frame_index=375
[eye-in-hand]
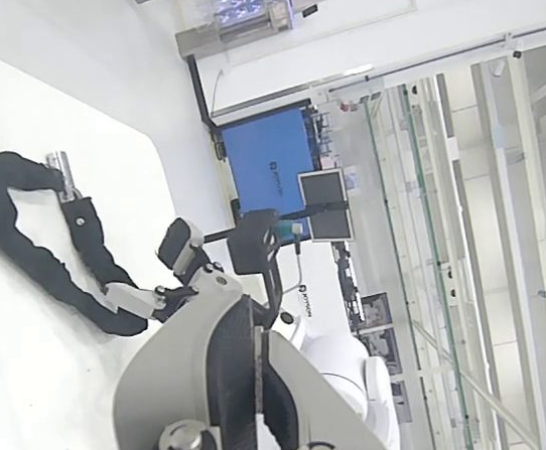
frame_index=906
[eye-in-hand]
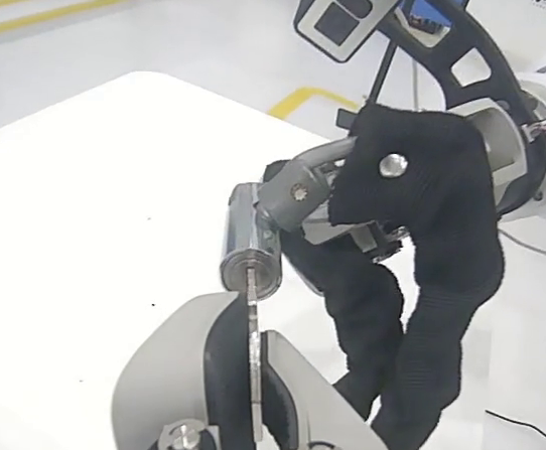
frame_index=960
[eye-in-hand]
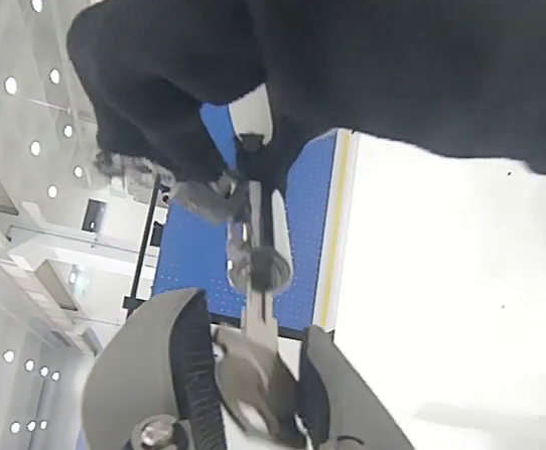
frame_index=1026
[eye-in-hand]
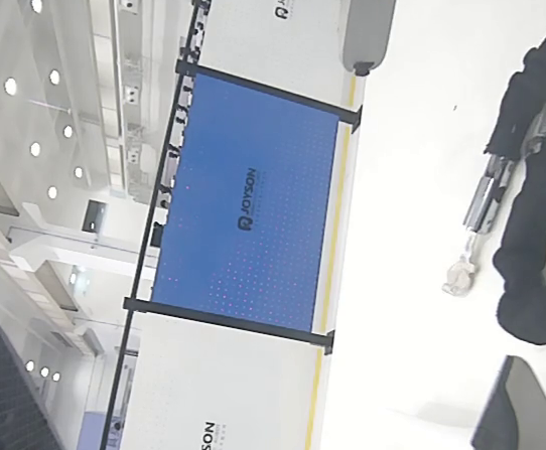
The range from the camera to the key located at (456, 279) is thirty-four centimetres.
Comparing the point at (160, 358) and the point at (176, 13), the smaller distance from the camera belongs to the point at (160, 358).
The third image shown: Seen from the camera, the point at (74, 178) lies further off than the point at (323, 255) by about three hundred eighteen centimetres.
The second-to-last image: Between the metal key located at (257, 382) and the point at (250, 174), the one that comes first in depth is the metal key located at (257, 382).
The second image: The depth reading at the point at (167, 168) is fifty-eight centimetres.
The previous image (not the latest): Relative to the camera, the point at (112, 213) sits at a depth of five hundred eighty-four centimetres.
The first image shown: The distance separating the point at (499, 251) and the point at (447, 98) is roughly one hundred seventy-eight centimetres.
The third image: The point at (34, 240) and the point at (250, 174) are six hundred fifteen centimetres apart.
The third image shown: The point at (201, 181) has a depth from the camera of sixteen centimetres.
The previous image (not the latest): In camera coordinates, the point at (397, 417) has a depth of thirty-six centimetres.
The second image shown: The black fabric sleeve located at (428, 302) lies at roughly sixteen centimetres from the camera.
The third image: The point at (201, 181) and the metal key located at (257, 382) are seven centimetres apart.
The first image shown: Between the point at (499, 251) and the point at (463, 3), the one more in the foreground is the point at (463, 3).
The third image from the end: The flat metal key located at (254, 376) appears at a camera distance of twelve centimetres.
